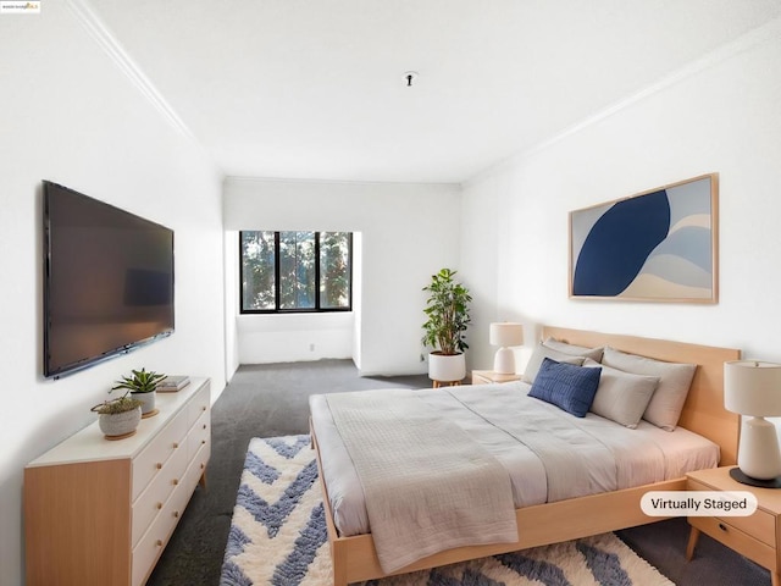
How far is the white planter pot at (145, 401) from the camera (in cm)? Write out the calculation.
Endpoints: (144, 392), (144, 416)
Actual span ~ 12.1 cm
Apparent span = 416 - 392 = 24 px
Focal length ~ 410 px
Depth = focal length * actual span / apparent span = 410 * 12.1 / 24 = 206.7 cm
